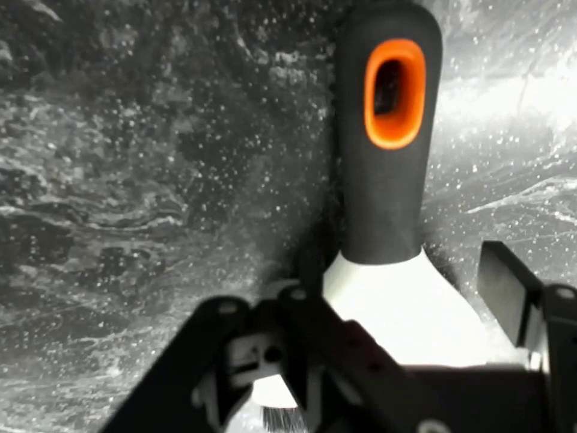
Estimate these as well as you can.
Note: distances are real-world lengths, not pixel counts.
The Euclidean distance from the spot at (567, 136) to the spot at (65, 178) measures 225 millimeters.
The spot at (131, 216) sits 206 millimeters from the camera.
In camera coordinates, the spot at (451, 102) has a depth of 184 millimeters.
From where the picture was taken, the spot at (567, 136) is about 200 millimeters away.
From the look of it, the spot at (65, 178) is 191 millimeters from the camera.
Between the spot at (106, 316) and the spot at (38, 56), the object deeper in the scene is the spot at (106, 316).
The spot at (62, 279) sits 226 millimeters from the camera.
Between the spot at (38, 56) and the spot at (451, 102), the distance is 158 millimeters.
